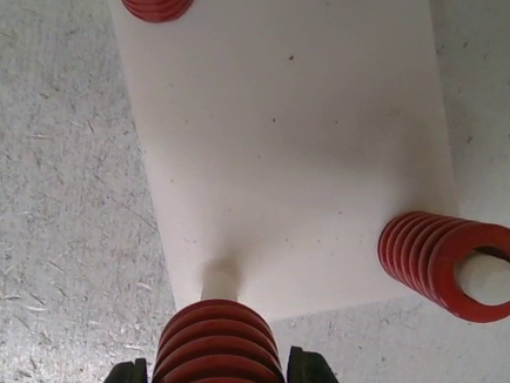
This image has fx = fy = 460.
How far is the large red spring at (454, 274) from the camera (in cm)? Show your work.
True size ≈ 2.7 cm
Edges: (448, 309), (464, 219)
Size in pixels = √((464 − 448)² + (309 − 219)²) = 91 px
Distance from the camera = focal length × true size ÷ size in pixels = 460 × 2.7 ÷ 91 = 13.6 cm
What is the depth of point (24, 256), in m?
0.205
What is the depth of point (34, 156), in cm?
19.9
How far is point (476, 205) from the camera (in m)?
0.196
